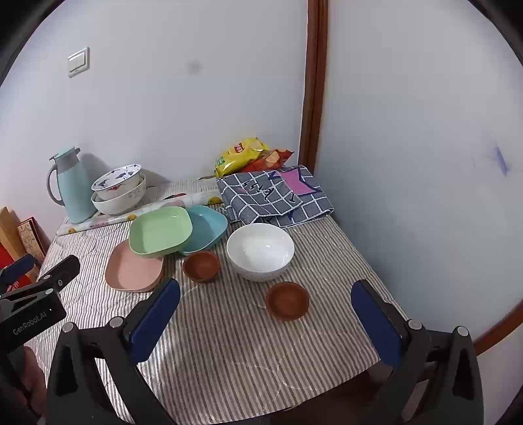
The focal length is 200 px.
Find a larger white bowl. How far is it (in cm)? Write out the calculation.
Pixel: (260, 250)
Opposite edges: (227, 252), (294, 252)
Size in pixels = 294 - 227 = 67 px
Actual size ~ 12.0 cm
Distance = focal length * actual size / size in pixels = 200 * 12.0 / 67 = 35.8 cm
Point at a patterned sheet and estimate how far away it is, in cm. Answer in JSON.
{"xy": [222, 362], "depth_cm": 24.7}
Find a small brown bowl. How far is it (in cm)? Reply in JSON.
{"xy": [286, 298], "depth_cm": 32.6}
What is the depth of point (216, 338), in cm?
27.7
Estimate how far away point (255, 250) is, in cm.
39.6
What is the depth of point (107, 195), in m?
0.43
